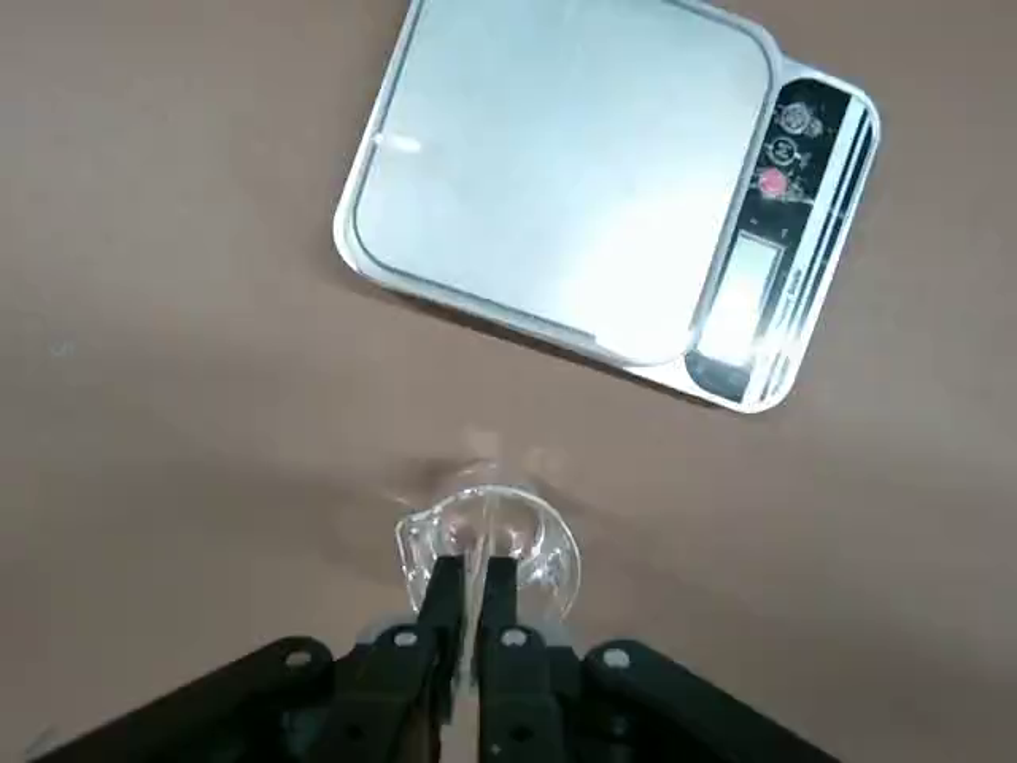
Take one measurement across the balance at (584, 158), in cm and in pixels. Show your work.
Actual span ≈ 20.0 cm
Edge pixels: (382, 86), (839, 251)
Apparent span = √((839 − 382)² + (251 − 86)²) = 486 px
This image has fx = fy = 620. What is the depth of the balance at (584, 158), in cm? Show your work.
Depth = focal length × actual span ÷ apparent span = 620 × 20.0 ÷ 486 = 25.5 cm
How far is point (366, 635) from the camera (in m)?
0.278
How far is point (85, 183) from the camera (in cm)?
26.2
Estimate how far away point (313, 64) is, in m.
0.265
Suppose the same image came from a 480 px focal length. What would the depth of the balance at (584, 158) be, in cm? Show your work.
Depth = focal length × actual span ÷ apparent span = 480 × 20.0 ÷ 486 = 19.8 cm
